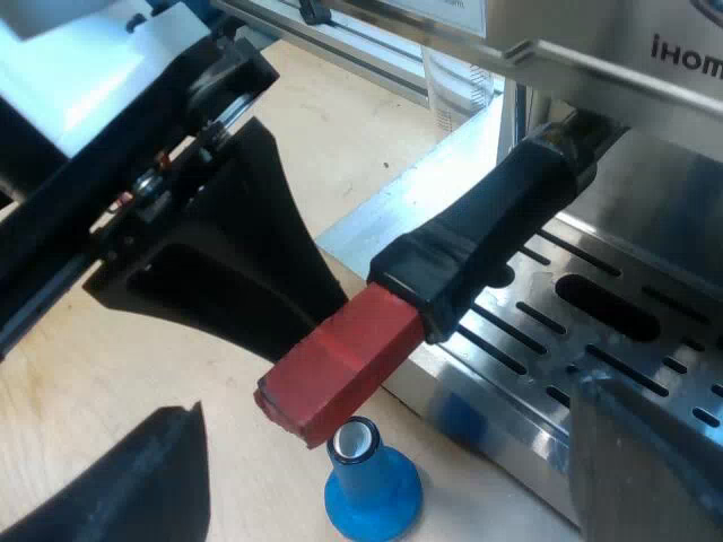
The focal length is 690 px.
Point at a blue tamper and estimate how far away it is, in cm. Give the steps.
Location: (373, 491)
Endpoints: (331, 520), (399, 452)
Span in pixels = sqrt((399 - 331)**2 + (520 - 452)**2) = 96 px
Real span ~ 4.8 cm
Distance from the camera = focal length * real span / span in pixels = 690 * 4.8 / 96 = 34.5 cm
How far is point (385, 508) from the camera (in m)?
0.341
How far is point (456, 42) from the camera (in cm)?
21.0
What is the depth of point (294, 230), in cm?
19.2
